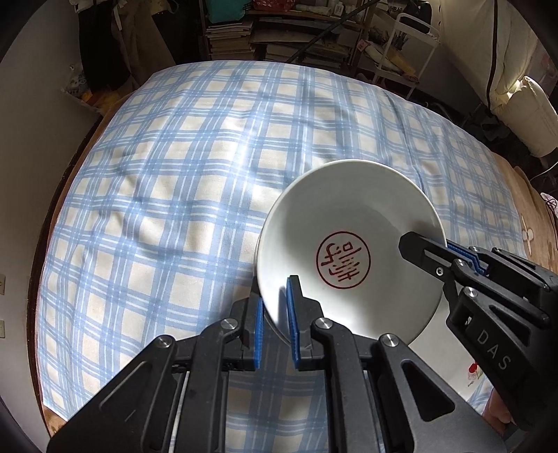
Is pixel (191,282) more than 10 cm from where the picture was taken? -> yes
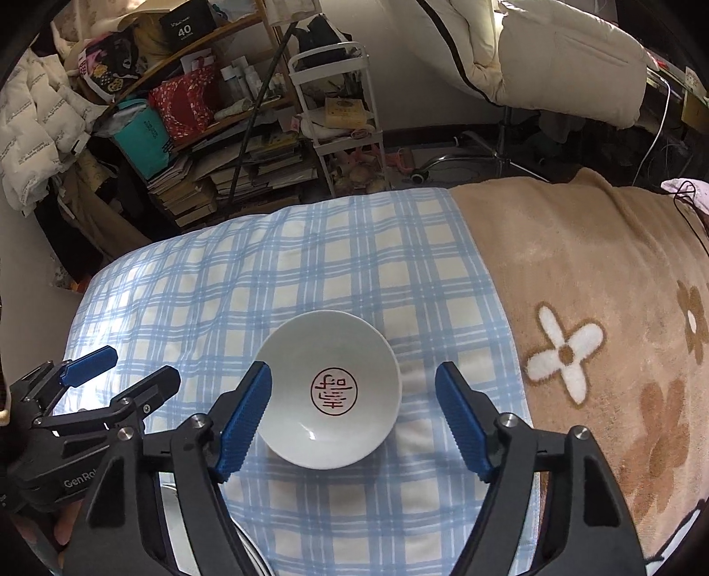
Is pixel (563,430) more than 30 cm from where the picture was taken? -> no
